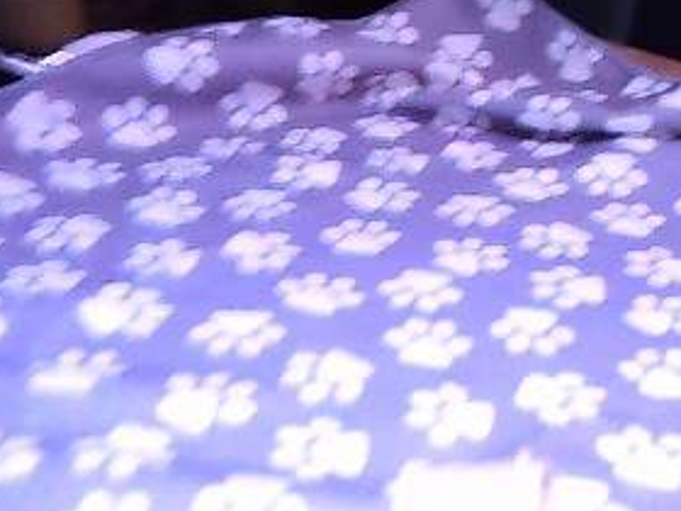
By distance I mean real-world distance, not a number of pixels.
From the spot at pixel column 339, row 15 to the spot at pixel column 456, row 371 it is 0.39 meters.
Looking through the camera, the spot at pixel column 329, row 419 is about 0.37 meters away.
The estimated depth of the spot at pixel column 599, row 246 from the camera is 0.48 meters.
The distance from the camera to the spot at pixel column 456, row 371 is 0.40 meters.
The spot at pixel column 599, row 246 and the spot at pixel column 98, row 137 sit about 0.25 meters from each other.
Ranking the spot at pixel column 636, row 246 and the spot at pixel column 339, row 15 by depth, the farther comes out as the spot at pixel column 339, row 15.
Along the camera's viewing axis, the spot at pixel column 98, row 137 is 0.57 meters out.
By my estimate, the spot at pixel column 193, row 412 is 0.38 meters from the camera.
